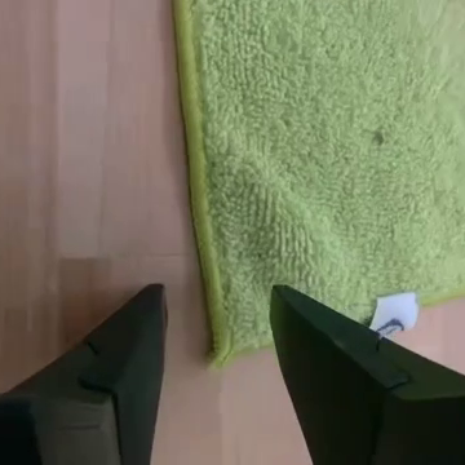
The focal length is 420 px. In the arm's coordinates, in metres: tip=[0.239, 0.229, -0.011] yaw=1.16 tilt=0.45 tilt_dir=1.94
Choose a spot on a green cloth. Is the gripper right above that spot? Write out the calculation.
Green cloth: at (394, 116)
Spot straight below the gripper: (221, 298)
Offset right in the picture: about 0.066 m
Offset up in the picture: about 0.055 m
Picture right, in the arm's axes = (cos(yaw), sin(yaw)) = (cos(1.16), sin(1.16)) = (0.399, 0.917)
Picture up, in the arm's axes = (-sin(yaw), cos(yaw)) = (-0.917, 0.399)
Move = offset right * picture right + offset up * picture up = 0.066 * (0.399, 0.917) + 0.055 * (-0.917, 0.399) = (-0.024, 0.082) m
Goal = tip + move = (0.239, 0.229) + (-0.024, 0.082) = (0.215, 0.311) m
Distance to move = sqrt((-0.024)^2 + 0.082^2) = 0.085 m
Lined up (within 0.02 m)? 0.085 >= 0.02, so no
